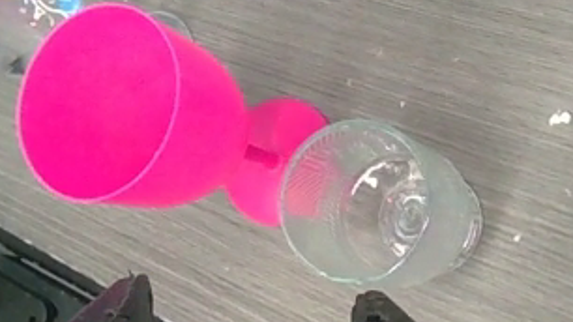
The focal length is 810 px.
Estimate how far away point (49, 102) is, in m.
0.357
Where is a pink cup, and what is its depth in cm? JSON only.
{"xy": [102, 141], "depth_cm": 37.4}
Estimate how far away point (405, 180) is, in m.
0.402
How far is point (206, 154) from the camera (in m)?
0.342
